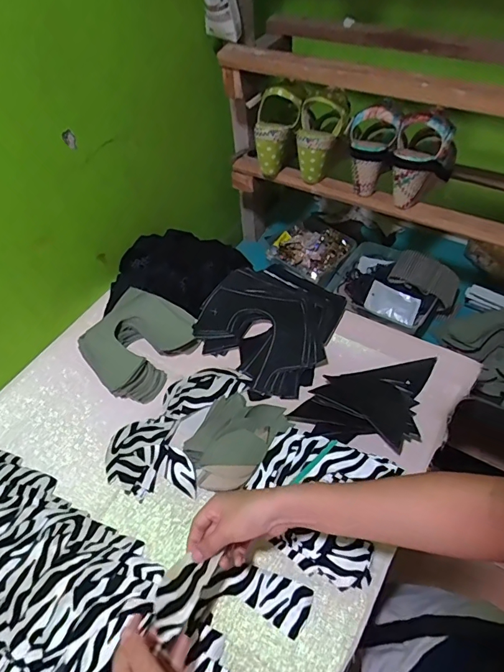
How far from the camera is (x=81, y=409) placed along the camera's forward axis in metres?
0.67

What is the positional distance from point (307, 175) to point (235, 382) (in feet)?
1.33

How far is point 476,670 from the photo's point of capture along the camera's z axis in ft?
1.12

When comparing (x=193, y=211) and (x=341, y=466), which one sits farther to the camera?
(x=193, y=211)

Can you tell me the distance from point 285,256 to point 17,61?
0.58m

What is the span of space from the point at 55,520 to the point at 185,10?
2.675 ft

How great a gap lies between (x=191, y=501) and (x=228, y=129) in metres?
0.78

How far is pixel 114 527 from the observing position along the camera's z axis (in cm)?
55.9

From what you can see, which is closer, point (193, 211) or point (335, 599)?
point (335, 599)

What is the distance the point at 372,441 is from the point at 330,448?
0.07 metres

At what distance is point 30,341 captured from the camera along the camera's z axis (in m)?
0.71

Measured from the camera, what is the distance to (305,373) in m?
0.68

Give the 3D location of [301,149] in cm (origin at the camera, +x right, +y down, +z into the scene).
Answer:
(8.5, -32.1, 75.5)

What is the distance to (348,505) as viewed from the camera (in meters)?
0.42

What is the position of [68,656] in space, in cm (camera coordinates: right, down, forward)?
(-19.4, 33.8, 46.4)

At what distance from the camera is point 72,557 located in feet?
1.73

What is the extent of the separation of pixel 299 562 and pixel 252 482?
0.363 ft

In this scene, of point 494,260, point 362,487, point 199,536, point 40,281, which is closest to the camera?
point 362,487

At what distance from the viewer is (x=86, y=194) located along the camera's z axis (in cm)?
69.6

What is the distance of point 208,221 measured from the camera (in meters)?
1.07

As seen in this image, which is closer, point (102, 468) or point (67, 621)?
point (67, 621)

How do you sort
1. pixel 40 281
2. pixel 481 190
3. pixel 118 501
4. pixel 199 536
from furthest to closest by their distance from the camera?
pixel 481 190, pixel 40 281, pixel 118 501, pixel 199 536

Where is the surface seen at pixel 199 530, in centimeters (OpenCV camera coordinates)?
(-5.8, 21.5, 48.6)
